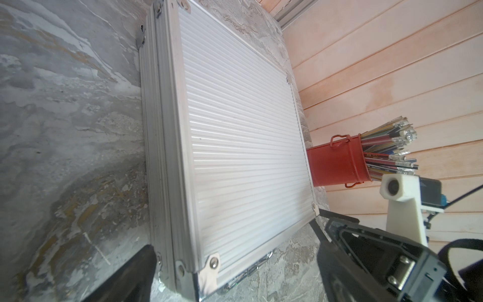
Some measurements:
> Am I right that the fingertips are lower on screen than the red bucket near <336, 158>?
Yes.
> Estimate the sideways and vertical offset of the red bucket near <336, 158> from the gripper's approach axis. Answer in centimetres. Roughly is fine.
20 cm right; 7 cm down.
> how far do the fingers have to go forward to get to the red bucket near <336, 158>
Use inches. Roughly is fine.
9 in.
